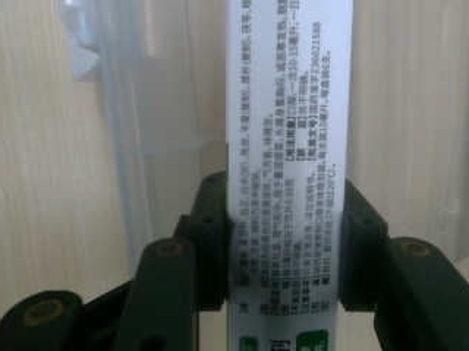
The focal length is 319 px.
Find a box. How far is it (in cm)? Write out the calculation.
Location: (287, 145)
Edges: (226, 175), (345, 175)
Apparent span = 345 - 226 = 119 px
True span ≈ 3.0 cm
Depth = focal length * true span / apparent span = 319 * 3.0 / 119 = 8.0 cm
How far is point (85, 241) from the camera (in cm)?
20.5
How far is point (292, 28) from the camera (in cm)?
7.3
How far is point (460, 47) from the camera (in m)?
0.18
